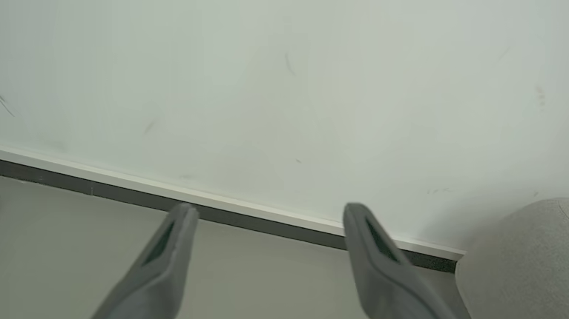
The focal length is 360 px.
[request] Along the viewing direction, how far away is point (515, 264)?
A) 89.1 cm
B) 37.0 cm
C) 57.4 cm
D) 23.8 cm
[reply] C)
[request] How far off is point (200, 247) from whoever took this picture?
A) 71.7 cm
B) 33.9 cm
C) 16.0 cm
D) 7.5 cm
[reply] A)
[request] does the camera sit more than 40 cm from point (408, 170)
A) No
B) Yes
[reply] B)
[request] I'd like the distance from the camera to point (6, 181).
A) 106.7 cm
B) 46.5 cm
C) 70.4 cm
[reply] C)
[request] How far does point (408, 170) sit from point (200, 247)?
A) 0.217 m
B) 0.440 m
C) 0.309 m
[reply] B)
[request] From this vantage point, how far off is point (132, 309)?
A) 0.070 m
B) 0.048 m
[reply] A)
